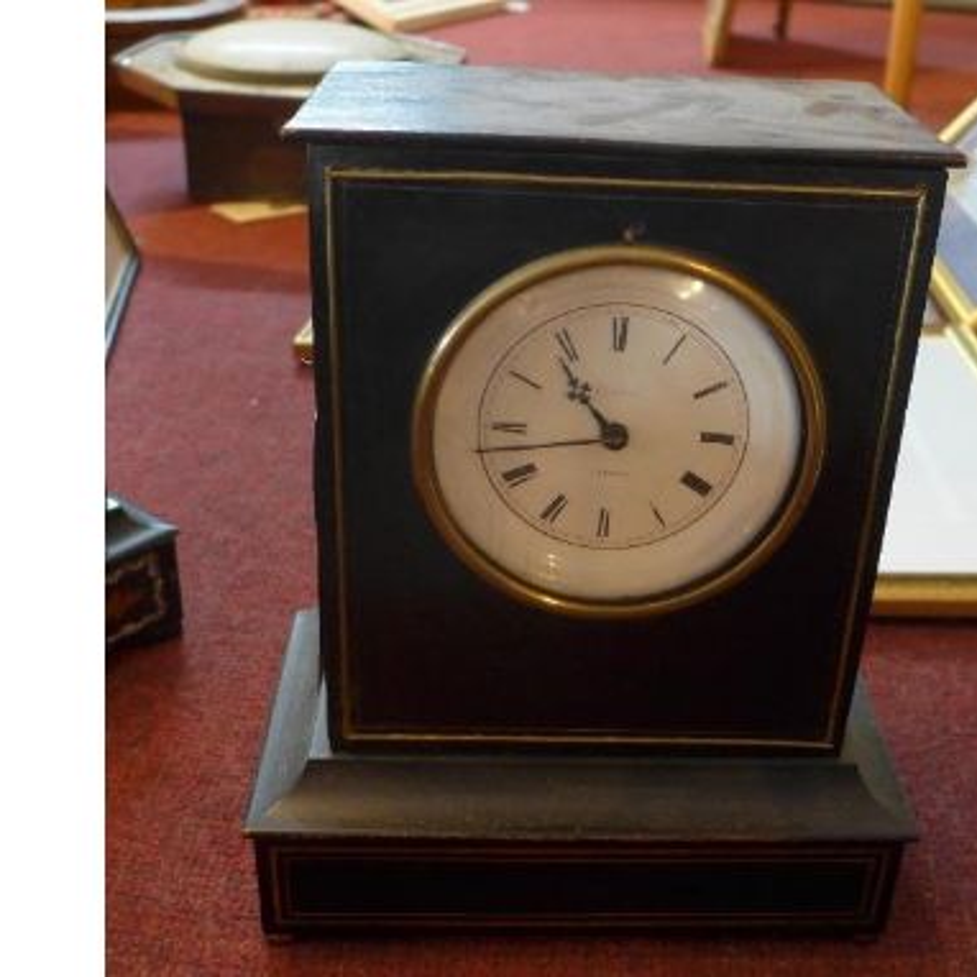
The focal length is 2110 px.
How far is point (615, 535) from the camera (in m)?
0.680
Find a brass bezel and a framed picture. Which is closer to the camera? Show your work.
Brass bezel: pixel (617, 259), depth ~ 63.2 cm
Framed picture: pixel (975, 502), depth ~ 99.7 cm
Comparison: 63.2 < 99.7
Closer: brass bezel
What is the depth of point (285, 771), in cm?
71.4
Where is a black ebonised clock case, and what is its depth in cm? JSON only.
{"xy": [563, 694], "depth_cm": 70.6}
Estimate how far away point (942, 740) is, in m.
0.860
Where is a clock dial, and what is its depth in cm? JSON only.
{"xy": [620, 430], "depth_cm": 66.2}
